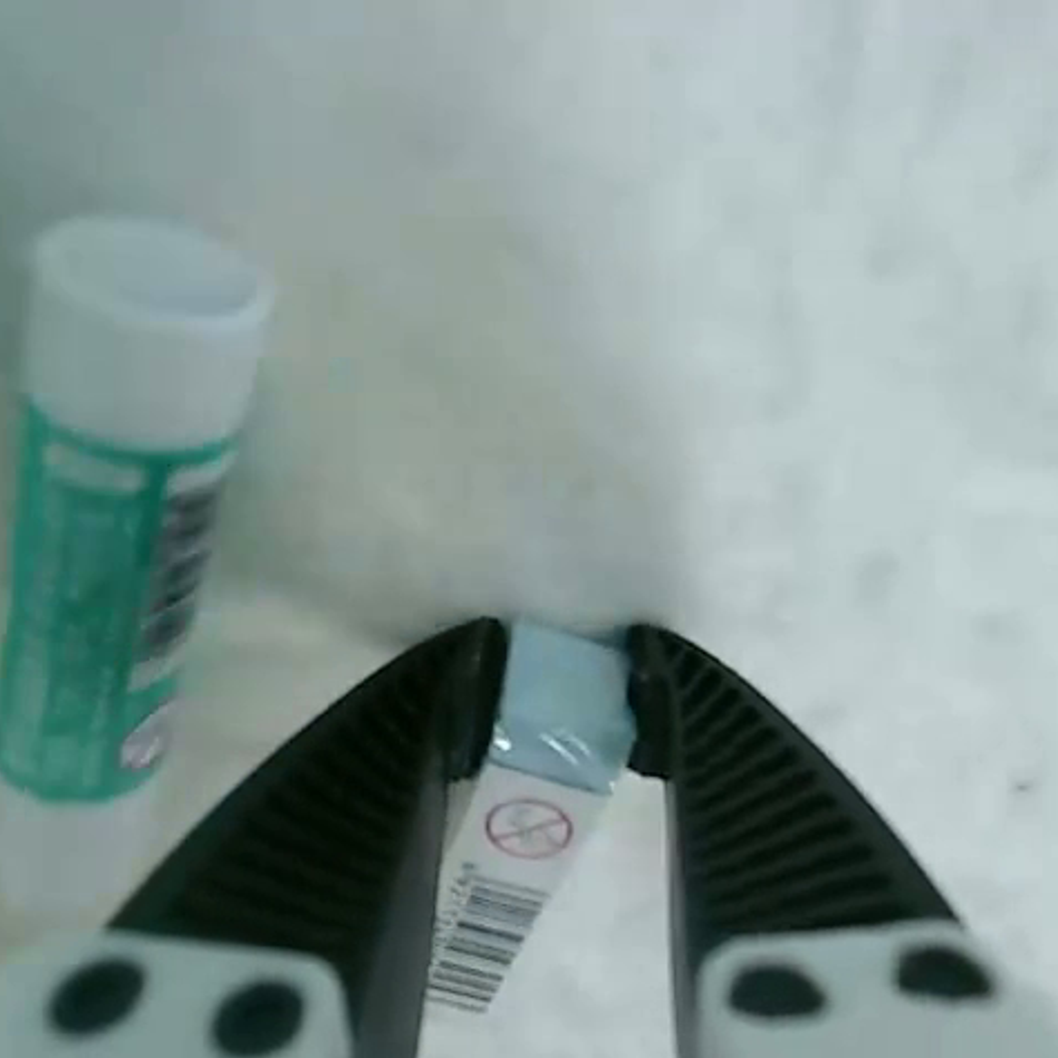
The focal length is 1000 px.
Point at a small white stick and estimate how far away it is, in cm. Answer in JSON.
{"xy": [530, 815], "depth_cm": 13.7}
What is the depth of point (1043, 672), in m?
0.152
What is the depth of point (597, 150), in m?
0.117
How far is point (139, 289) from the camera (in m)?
0.114
